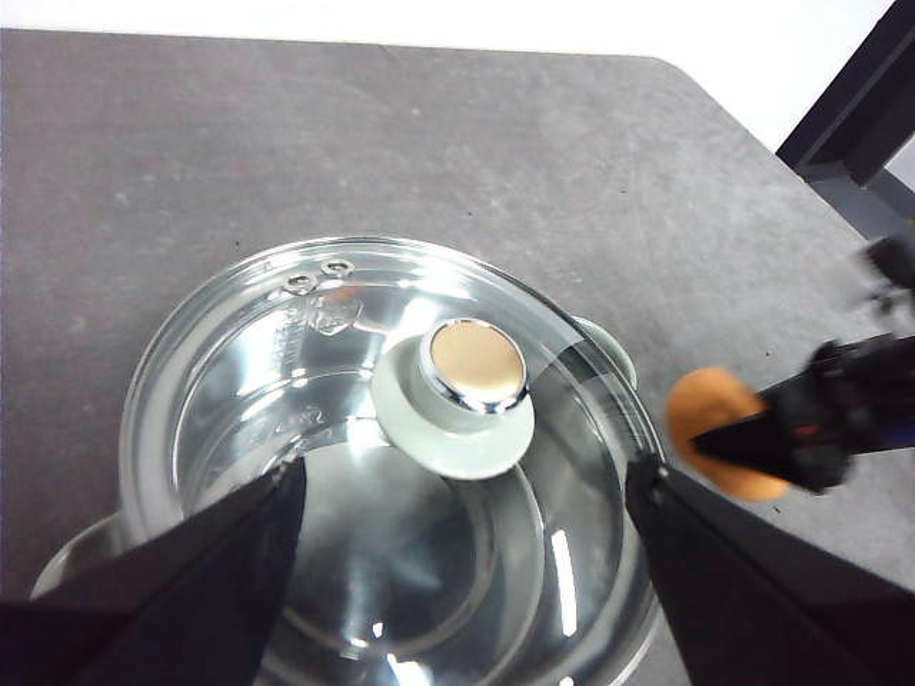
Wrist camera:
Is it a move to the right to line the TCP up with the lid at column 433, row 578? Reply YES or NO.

NO

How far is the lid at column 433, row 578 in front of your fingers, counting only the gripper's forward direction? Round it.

around 0.19 m

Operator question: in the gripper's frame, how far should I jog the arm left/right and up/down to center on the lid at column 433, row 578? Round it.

0.02 m to the left, then 0.18 m down

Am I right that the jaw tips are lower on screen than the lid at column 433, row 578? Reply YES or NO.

NO

